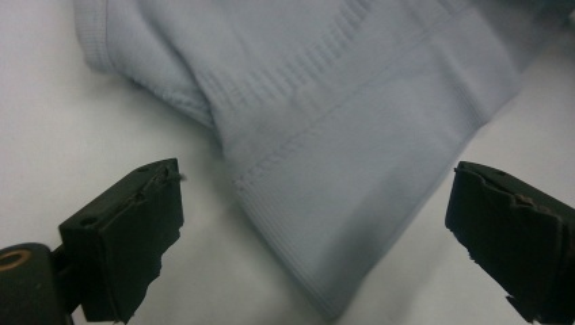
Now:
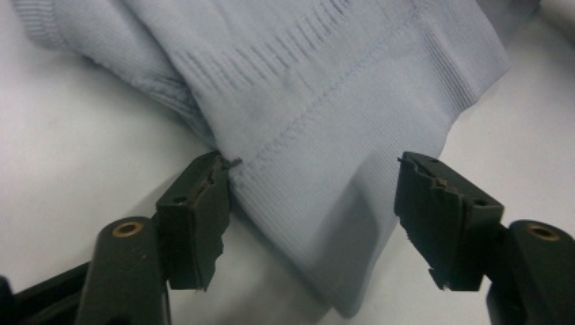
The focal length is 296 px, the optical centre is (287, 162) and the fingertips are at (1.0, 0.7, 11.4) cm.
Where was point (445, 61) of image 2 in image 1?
[457, 81]
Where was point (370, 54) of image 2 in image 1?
[379, 75]
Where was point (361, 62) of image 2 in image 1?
[369, 83]
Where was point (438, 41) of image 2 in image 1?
[450, 62]
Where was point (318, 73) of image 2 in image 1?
[324, 93]
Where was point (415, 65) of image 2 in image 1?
[426, 85]
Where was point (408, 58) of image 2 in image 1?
[419, 78]
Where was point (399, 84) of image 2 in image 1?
[408, 103]
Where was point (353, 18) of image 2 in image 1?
[362, 43]
